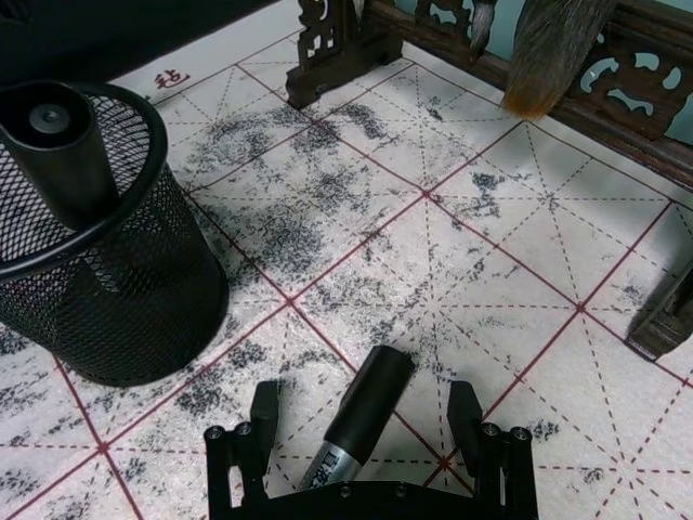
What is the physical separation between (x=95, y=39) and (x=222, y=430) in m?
0.38

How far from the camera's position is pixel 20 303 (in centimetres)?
13.3

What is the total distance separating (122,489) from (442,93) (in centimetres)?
29.8

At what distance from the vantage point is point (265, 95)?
1.023ft

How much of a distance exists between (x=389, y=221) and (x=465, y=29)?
0.11m

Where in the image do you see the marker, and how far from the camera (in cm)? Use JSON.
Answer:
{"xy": [370, 404], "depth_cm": 17.0}

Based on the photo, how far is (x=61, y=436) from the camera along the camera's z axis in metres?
0.18

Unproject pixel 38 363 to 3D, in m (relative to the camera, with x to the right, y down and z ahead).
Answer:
(-0.146, 0.049, 0.201)

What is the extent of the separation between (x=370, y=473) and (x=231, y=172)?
0.623 feet

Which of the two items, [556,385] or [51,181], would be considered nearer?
[51,181]

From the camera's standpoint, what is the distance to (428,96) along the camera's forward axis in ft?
1.00

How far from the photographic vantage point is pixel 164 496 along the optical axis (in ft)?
0.55

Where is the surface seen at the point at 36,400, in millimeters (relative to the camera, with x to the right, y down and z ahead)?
(-140, 64, 192)

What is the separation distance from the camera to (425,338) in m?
0.20

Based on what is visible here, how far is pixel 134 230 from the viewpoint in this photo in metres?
0.14

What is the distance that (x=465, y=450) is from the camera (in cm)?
14.0

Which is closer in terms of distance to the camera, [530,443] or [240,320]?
[530,443]
